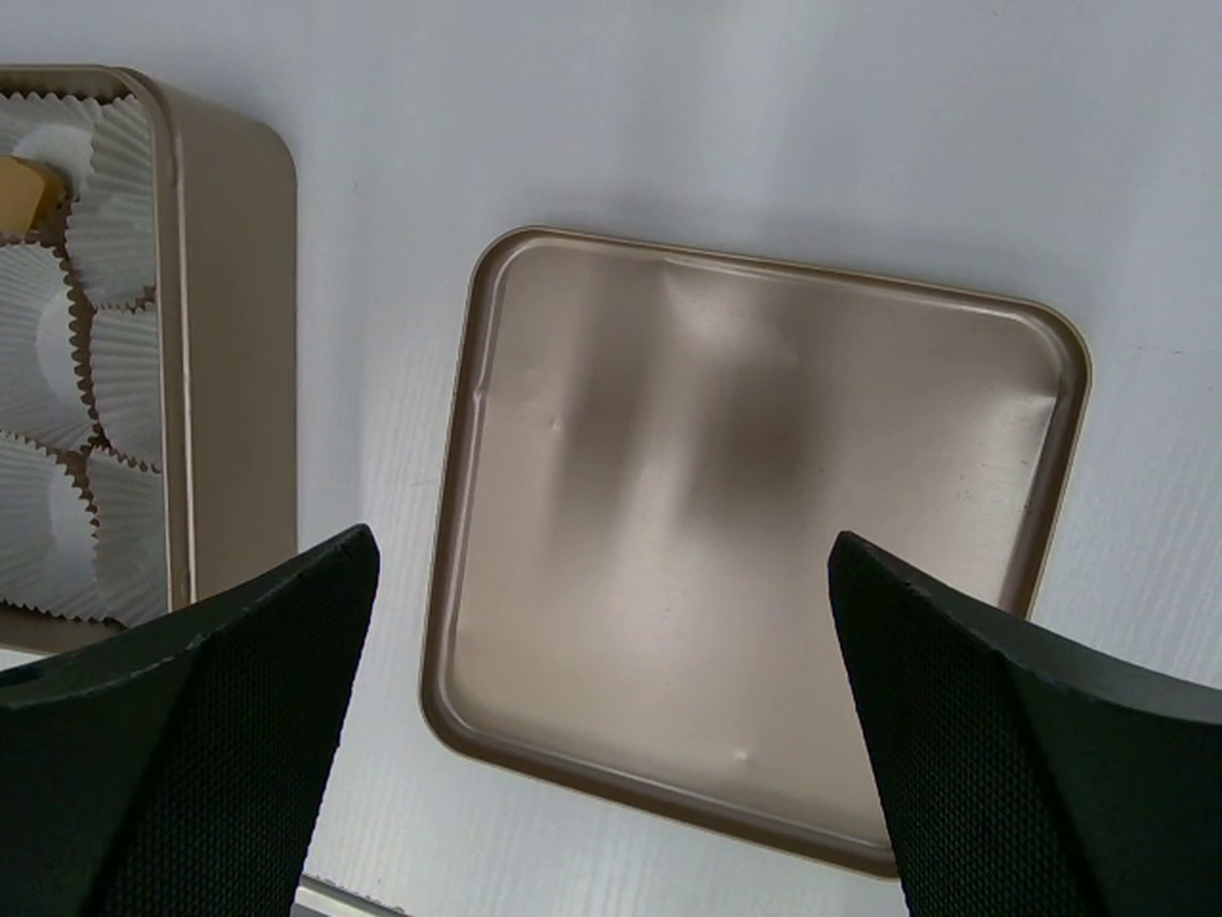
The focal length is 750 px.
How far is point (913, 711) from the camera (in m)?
0.108
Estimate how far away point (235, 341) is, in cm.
23.6
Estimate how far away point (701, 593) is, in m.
0.247
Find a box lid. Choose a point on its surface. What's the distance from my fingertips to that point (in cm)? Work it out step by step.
Where the fingertips would meet: at (600, 548), depth ≈ 14.9 cm
Box lid: at (764, 574), depth ≈ 24.1 cm
Ahead = object depth − fingertip depth = 24.1 − 14.9 = 9.2 cm
Right of the fingertips ≈ 5.1 cm
Down from the fingertips ≈ 2.0 cm
Total distance = √(ahead² + right² + down²) = √(9.2² + 5.1² + 2.0²) = 10.7 cm
